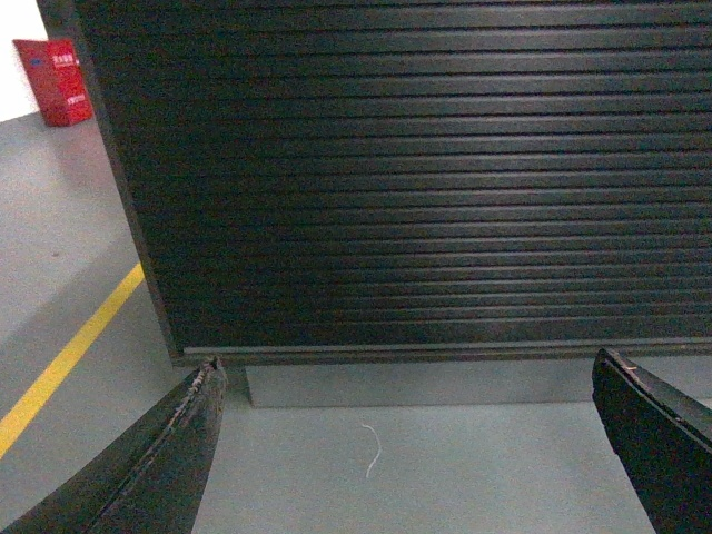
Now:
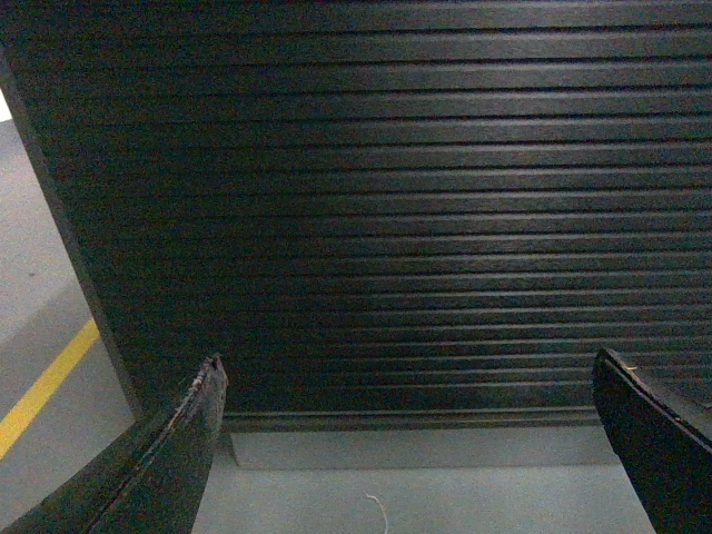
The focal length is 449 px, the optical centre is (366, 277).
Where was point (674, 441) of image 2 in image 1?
on the gripper
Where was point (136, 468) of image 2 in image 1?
on the gripper
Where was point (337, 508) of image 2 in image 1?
[343, 435]
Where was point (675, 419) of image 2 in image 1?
on the gripper
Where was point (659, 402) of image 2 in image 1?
on the gripper
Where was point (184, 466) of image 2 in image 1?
on the gripper
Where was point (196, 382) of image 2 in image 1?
on the gripper
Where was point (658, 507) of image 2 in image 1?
on the gripper
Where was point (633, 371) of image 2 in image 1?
on the gripper
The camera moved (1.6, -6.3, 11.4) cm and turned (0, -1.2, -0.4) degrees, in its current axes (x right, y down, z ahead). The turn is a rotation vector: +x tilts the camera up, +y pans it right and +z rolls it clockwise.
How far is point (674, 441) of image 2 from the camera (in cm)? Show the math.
In image 1: it moves with the camera, so can't triangulate
Depth ≈ 7.5 cm
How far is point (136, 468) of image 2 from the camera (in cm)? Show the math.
In image 1: it moves with the camera, so can't triangulate
Depth ≈ 6.9 cm
